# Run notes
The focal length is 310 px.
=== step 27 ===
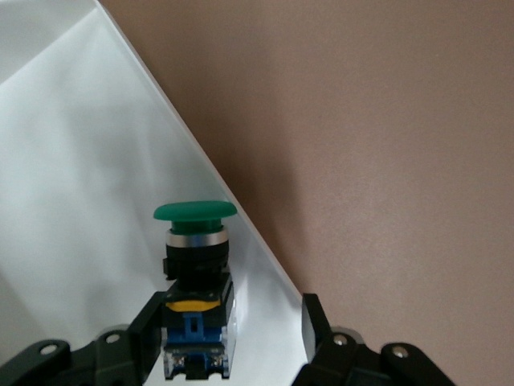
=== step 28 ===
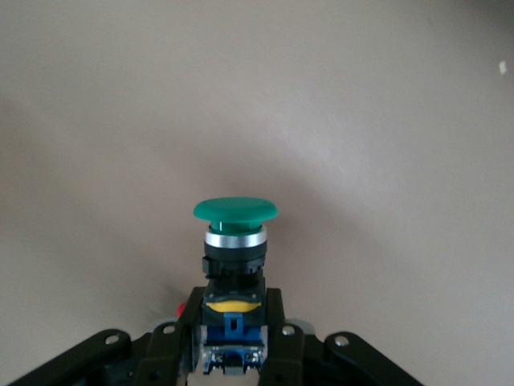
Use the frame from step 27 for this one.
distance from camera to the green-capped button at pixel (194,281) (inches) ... 5.6
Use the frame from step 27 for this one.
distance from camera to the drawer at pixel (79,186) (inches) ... 6.9
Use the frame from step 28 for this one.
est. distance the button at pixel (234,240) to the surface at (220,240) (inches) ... 0.3
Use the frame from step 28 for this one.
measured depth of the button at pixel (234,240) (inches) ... 5.4
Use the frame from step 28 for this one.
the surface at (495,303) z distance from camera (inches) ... 12.4
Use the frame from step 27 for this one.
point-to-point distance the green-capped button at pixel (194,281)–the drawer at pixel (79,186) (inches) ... 3.6
